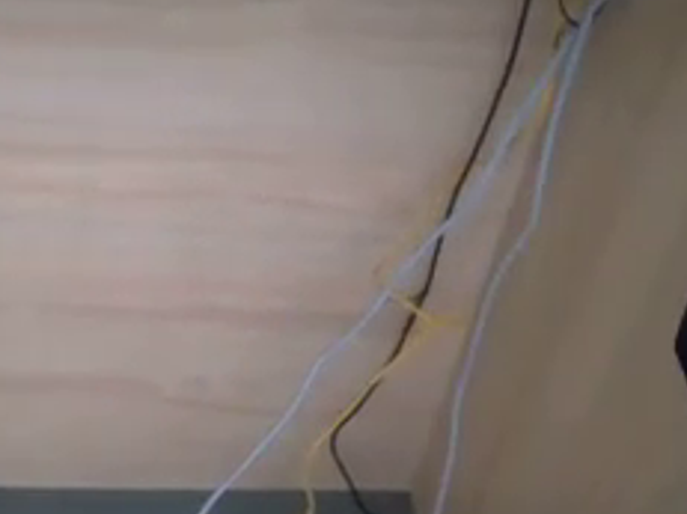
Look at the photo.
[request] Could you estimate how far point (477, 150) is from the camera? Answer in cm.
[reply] Approximately 93.9 centimetres
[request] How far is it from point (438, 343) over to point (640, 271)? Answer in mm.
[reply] Approximately 377 millimetres
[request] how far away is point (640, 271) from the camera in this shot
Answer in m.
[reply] Approximately 0.749 metres
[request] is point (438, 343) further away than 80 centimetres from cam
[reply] Yes
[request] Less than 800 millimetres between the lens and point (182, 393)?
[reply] No
